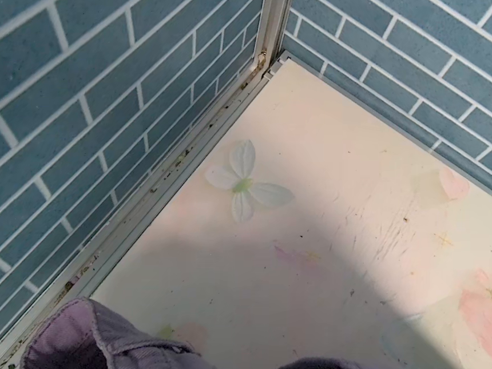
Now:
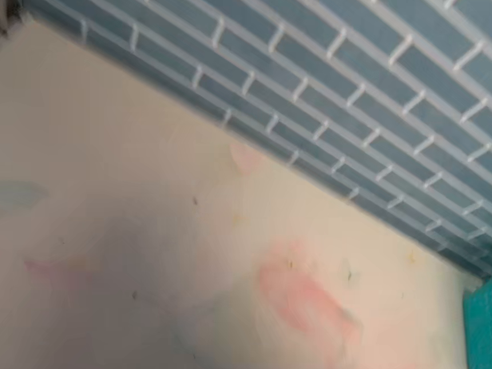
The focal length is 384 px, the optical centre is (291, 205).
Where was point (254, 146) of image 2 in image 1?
[461, 173]
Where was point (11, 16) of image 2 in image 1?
[273, 59]
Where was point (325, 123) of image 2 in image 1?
out of view
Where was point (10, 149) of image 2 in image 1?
[270, 159]
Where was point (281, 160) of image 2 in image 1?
[487, 189]
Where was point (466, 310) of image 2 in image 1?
out of view
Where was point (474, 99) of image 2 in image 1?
out of view
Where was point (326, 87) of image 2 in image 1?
out of view
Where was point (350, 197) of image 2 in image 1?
out of view
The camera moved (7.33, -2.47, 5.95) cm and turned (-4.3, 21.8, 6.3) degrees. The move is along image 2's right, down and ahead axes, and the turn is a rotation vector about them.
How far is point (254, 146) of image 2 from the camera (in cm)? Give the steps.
Same point in image 1: (461, 173)
Lens distortion: small
Without the rotation = (461, 173) rotated by (4.3, -21.8, -6.3) degrees = (300, 138)
Shift in x = 300 - 254 = 46 px
Pixels from centre = 300 - 291 = 9 px
Depth = (focal length * move right - pixels from centre * move ahead) / shift = (384 * 7.33 - 9 * 5.95) / 46 = (2814.72 - 53.55) / 46 = 2761.17 / 46 = 60.0 cm
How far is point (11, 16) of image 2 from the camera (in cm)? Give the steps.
Same point in image 1: (273, 59)
Lens distortion: small, but non-square pixels can throw off triangulation
Depth by eye ≈ 49.3 cm
